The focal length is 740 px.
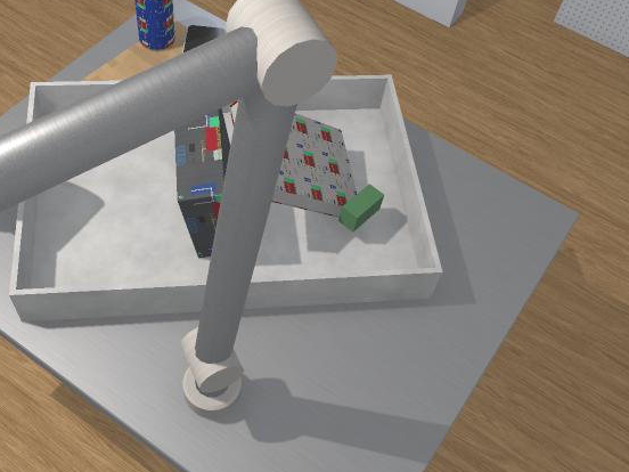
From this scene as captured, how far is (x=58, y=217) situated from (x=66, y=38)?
52.20 inches

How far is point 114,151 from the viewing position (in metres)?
0.504

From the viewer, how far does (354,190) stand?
118.1 centimetres

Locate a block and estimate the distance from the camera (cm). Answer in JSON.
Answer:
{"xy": [360, 208], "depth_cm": 112.7}

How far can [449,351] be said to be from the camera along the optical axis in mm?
1077

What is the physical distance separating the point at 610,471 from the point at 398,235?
0.888 metres

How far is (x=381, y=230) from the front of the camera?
1.185 metres

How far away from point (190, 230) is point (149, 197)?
0.154m

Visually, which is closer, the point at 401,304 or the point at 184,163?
the point at 184,163

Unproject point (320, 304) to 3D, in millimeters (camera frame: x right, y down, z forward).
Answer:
(9, 103, 1098)

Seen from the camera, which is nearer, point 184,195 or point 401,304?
point 184,195

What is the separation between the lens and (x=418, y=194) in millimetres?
1143

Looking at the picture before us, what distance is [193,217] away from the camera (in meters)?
1.030

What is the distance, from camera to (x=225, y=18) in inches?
94.29

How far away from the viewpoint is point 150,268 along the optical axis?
1.099 metres

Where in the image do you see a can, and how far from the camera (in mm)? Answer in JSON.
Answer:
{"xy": [154, 10], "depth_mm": 1292}

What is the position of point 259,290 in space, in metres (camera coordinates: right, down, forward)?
(-0.078, 0.077, 1.040)

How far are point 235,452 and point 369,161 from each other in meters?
0.552
